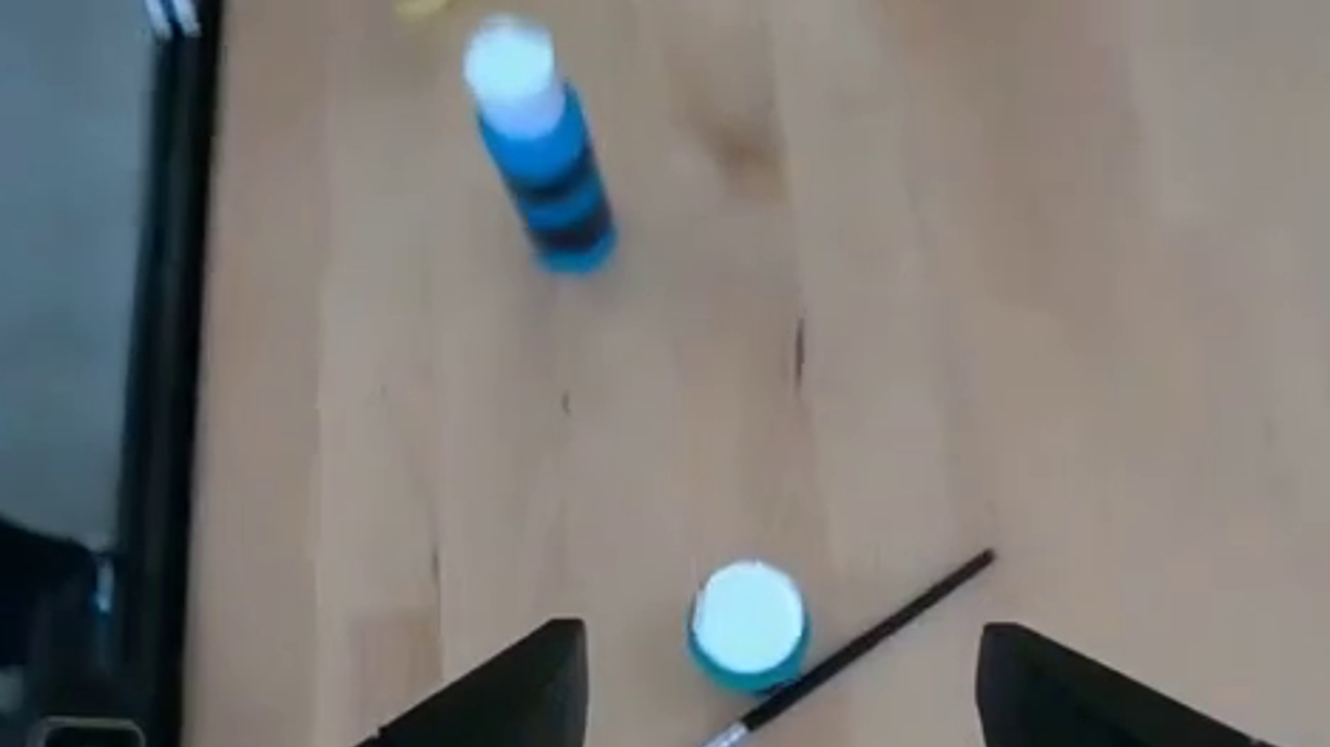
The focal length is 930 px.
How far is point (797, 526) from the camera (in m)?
0.332
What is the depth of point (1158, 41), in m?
0.371
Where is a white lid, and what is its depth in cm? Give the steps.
Pixel: (512, 66)
Edge pixels: (471, 88), (556, 64)
Span in pixels = sqrt((556 - 471)^2 + (88 - 64)^2) = 88 px
True span ≈ 2.6 cm
Depth = focal length * true span / span in pixels = 930 * 2.6 / 88 = 27.5 cm
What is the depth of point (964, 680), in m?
0.316
